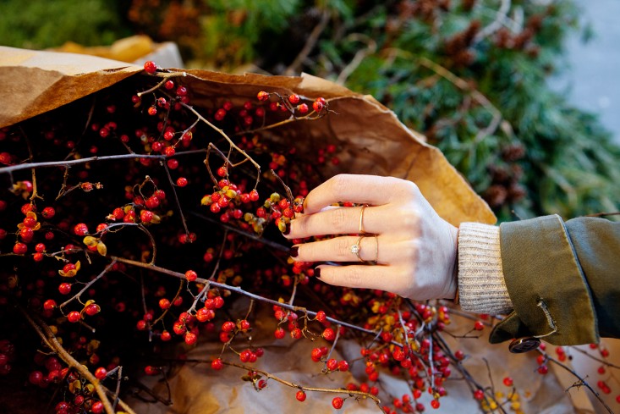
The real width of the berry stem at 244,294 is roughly 0.4 cm.
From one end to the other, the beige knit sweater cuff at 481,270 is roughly 7.7 cm.
